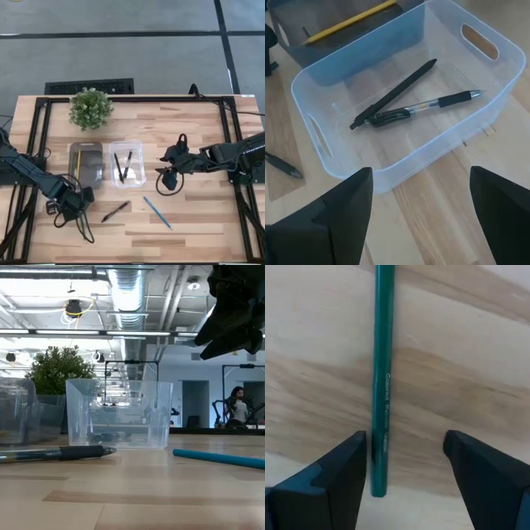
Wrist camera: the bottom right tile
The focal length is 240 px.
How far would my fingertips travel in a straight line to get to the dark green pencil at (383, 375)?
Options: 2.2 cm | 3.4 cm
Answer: 3.4 cm
